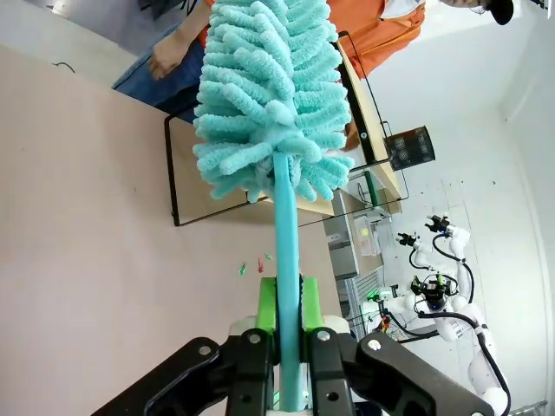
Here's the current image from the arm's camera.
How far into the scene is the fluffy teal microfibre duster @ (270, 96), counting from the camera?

0.14 meters

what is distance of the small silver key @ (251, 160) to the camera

not in view

